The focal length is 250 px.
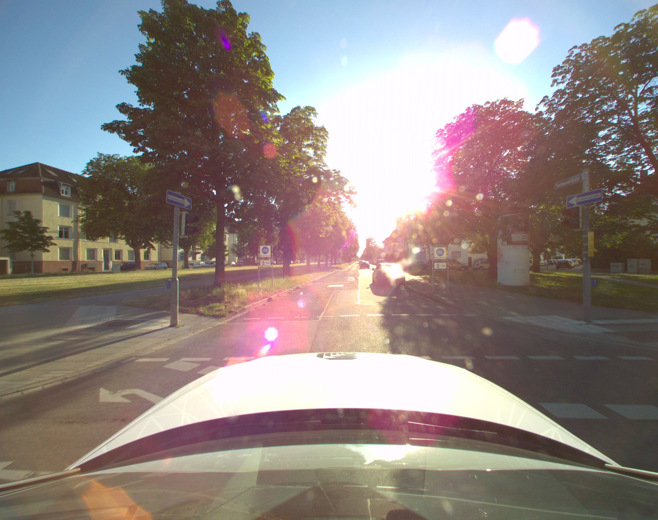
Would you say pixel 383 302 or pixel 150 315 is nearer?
pixel 150 315

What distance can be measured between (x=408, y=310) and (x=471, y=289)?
691 cm

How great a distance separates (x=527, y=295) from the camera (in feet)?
34.1

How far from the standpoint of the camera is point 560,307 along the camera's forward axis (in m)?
7.89

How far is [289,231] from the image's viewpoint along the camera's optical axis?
23420 mm

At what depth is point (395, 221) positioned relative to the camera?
2729cm

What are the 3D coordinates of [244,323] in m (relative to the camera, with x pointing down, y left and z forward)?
(1.76, 2.46, 6.80)

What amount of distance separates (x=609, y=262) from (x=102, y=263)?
74.0m

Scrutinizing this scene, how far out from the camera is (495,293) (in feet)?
36.6

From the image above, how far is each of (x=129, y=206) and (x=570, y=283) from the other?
45.3m

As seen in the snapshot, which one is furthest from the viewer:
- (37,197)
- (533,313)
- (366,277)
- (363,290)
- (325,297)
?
(37,197)

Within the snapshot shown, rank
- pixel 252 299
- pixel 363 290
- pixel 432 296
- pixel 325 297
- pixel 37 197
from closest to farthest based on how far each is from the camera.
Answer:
pixel 252 299 < pixel 432 296 < pixel 325 297 < pixel 363 290 < pixel 37 197

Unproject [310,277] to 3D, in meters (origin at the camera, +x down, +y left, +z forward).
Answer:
(1.76, 2.18, 22.97)

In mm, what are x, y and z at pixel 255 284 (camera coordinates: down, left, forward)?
(1605, 4808, 15216)

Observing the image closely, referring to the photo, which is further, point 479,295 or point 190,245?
point 190,245

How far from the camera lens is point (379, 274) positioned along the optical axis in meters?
14.7

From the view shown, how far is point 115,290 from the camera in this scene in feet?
45.3

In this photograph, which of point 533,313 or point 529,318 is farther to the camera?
point 533,313

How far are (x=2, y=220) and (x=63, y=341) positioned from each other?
2079 inches

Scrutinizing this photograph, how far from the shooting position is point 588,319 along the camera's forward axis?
6.42m

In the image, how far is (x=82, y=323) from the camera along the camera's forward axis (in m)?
6.50

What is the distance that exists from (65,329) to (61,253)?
4712 cm

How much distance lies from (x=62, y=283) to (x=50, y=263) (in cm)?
2670
